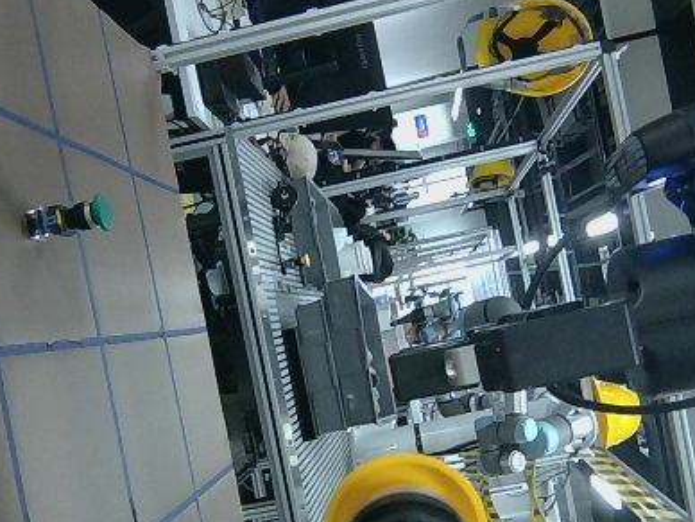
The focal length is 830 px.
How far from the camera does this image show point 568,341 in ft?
1.136

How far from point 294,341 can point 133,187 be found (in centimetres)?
114.8

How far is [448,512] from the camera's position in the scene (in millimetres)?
182

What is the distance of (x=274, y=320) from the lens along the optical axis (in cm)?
216.3

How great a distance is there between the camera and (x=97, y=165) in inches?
43.05

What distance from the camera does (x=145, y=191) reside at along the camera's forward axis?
50.02 inches

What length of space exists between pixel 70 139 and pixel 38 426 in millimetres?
391

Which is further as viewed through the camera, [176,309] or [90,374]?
[176,309]

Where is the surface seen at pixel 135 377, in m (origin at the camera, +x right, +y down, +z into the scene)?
(-0.270, 0.148, 1.050)

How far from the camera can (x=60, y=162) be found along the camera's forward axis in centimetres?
97.4

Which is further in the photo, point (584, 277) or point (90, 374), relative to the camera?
point (90, 374)

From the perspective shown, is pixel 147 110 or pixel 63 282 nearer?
pixel 63 282

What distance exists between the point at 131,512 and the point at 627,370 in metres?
0.743

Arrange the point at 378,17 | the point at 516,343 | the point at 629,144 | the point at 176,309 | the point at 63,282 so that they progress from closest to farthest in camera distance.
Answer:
the point at 516,343, the point at 629,144, the point at 63,282, the point at 176,309, the point at 378,17

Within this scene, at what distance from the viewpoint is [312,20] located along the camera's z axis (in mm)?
1521

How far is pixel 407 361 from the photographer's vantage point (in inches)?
14.18

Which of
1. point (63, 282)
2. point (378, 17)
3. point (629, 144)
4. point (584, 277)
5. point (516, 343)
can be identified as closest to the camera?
point (516, 343)

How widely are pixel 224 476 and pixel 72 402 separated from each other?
54.9 centimetres

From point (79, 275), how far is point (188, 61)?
2.146 ft

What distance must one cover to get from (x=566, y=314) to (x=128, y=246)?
888 mm

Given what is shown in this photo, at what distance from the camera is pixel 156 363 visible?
3.767ft

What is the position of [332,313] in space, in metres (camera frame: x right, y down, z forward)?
(-0.042, 0.145, 2.306)

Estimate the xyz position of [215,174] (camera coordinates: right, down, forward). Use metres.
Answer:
(-0.322, -0.209, 2.057)
